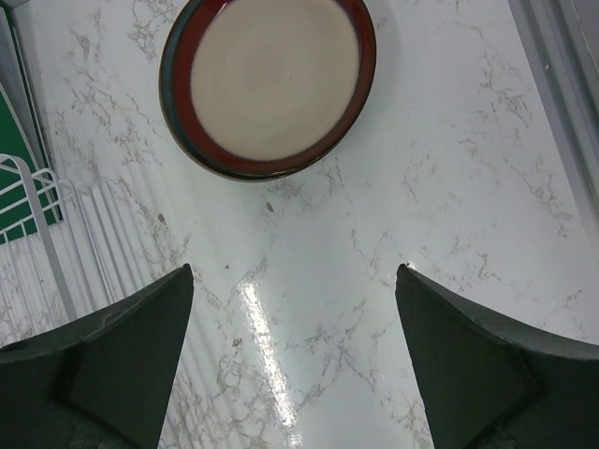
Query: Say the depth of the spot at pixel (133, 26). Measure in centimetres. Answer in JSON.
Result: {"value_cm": 42.5}
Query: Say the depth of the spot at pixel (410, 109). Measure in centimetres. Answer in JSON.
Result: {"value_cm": 35.8}
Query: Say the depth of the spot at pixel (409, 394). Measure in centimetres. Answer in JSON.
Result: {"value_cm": 35.8}
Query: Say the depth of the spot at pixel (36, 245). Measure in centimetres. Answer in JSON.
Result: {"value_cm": 45.4}
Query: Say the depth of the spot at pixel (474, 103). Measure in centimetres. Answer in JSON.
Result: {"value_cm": 34.6}
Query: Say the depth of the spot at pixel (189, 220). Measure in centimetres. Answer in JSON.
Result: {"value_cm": 40.9}
